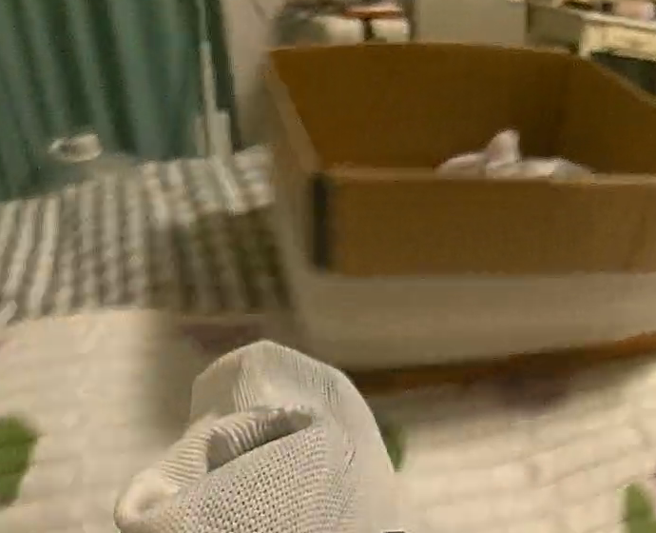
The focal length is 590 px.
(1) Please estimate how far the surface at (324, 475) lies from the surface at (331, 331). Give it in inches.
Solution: Straight line: 5.1 in.
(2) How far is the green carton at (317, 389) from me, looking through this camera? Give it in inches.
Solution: I'd need a view that shows the green carton, and this one doesn't.
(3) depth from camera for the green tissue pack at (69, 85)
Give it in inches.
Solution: I can't tell, because I don't see any green tissue pack.
